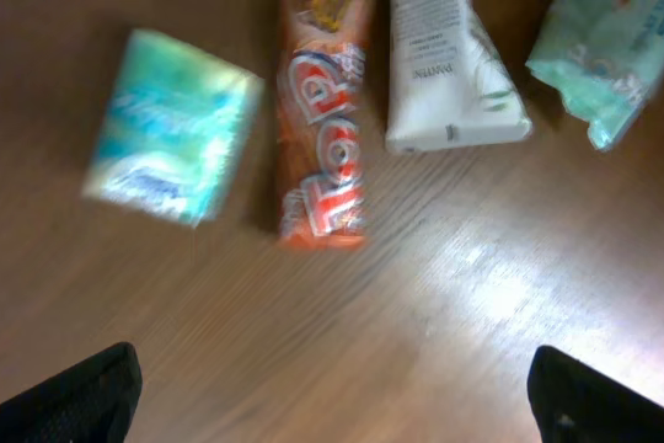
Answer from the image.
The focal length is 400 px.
Question: Before I do anything, I need to know how wide the teal packet at pixel column 183, row 99 is. Answer in cm.
Answer: 7.0

Question: The teal packet at pixel column 183, row 99 is how far from the red snack packet at pixel column 324, row 23 in cm?
Answer: 8.0

